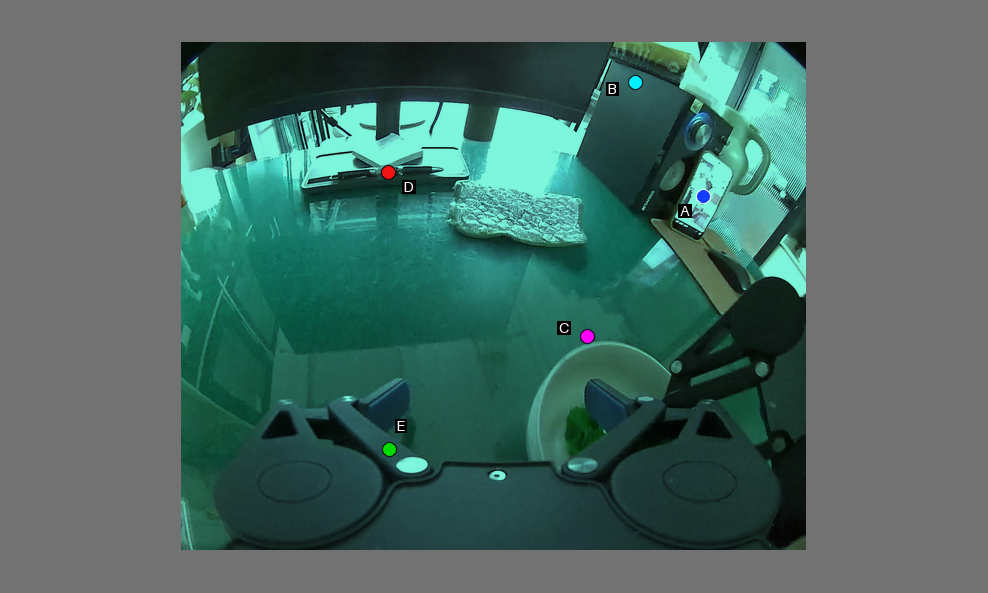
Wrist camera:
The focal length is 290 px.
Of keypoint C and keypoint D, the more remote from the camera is keypoint D.
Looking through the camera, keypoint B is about 327 mm away.
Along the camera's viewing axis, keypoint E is 66 mm out.
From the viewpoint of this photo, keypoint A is 377 mm away.
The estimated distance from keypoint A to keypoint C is 371 mm.
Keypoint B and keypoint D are 421 mm apart.
